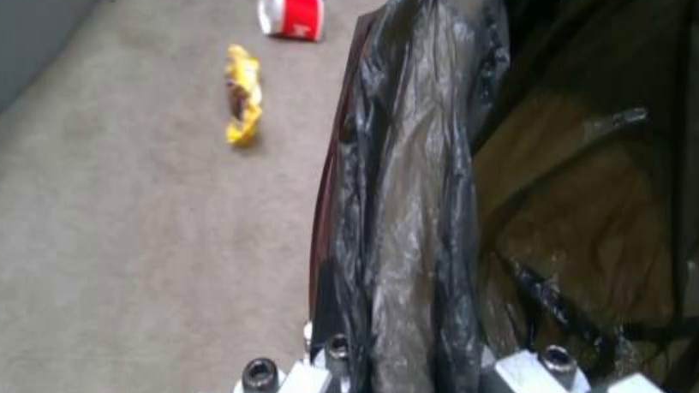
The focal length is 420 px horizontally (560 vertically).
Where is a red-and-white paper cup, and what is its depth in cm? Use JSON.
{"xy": [291, 4], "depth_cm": 84.6}
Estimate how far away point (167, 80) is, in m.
0.736
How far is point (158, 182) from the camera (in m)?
0.600
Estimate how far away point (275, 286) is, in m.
0.522
